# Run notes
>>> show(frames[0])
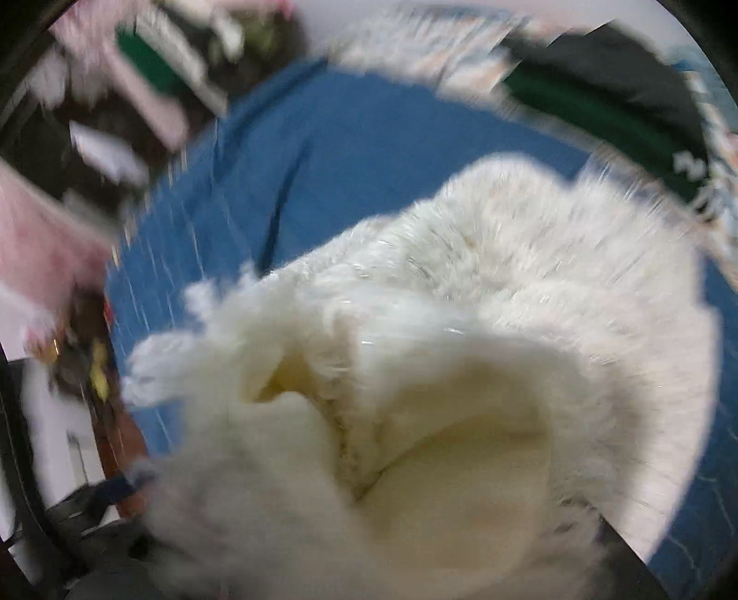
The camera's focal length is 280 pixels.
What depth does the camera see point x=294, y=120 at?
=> 47.0 centimetres
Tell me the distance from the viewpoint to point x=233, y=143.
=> 55.1 centimetres
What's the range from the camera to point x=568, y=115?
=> 23.7 centimetres
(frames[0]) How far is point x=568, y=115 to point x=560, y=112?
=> 1.1 centimetres
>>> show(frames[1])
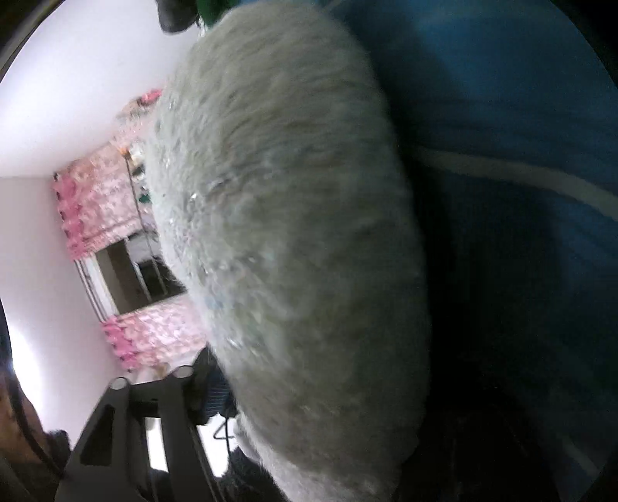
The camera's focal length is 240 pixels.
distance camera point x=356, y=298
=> 5.5 centimetres
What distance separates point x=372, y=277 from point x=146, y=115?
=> 198.8 centimetres
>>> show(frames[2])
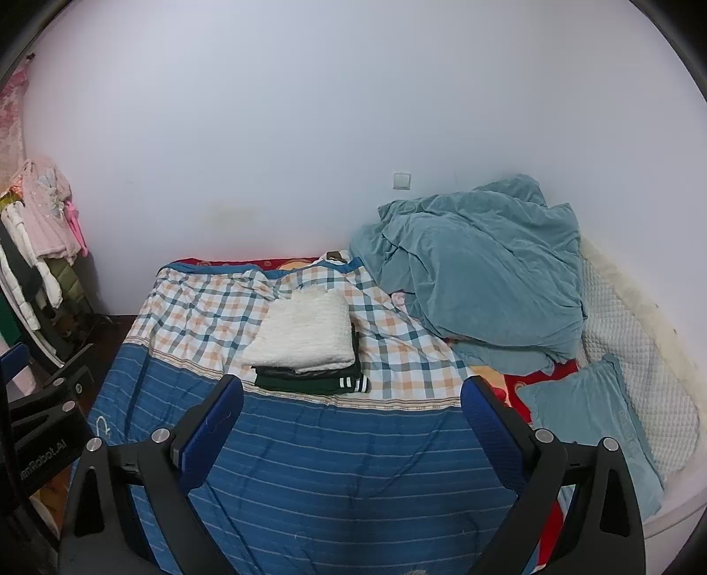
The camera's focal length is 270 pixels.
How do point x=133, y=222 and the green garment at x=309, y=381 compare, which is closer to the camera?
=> the green garment at x=309, y=381
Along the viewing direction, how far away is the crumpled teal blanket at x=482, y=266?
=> 78.4 centimetres
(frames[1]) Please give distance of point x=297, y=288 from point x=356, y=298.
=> 1.4 centimetres
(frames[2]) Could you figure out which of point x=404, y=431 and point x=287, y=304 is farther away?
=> point x=287, y=304
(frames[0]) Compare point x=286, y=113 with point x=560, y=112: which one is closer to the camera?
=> point x=560, y=112
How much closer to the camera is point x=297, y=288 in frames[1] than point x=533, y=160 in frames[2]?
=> 92.7 centimetres
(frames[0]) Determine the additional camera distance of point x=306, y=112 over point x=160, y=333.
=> 10.3 centimetres
